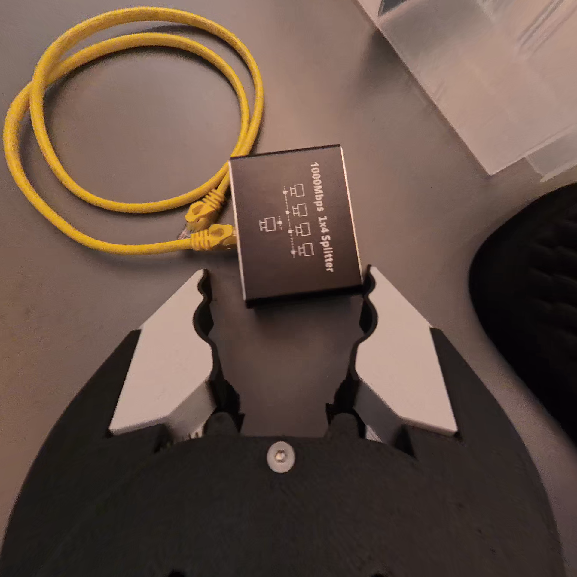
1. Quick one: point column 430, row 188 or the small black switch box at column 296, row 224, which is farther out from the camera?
Point column 430, row 188.
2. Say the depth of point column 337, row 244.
About 12.0 centimetres.
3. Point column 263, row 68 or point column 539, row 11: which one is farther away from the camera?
Point column 263, row 68.
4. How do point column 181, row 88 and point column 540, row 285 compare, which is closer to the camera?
Point column 540, row 285.
